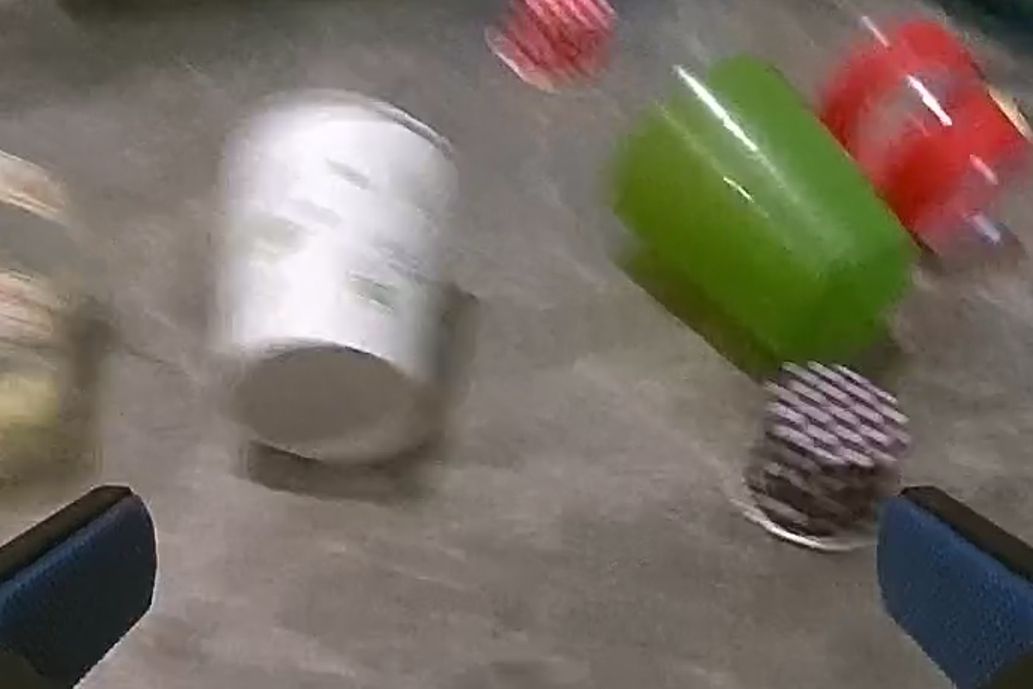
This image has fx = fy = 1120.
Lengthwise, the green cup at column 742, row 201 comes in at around 3.8 inches.
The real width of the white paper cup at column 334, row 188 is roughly 2.3 inches.
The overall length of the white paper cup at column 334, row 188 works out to 3.9 inches.
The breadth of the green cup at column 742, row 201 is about 2.5 inches.
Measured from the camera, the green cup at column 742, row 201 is 12.7 inches away.
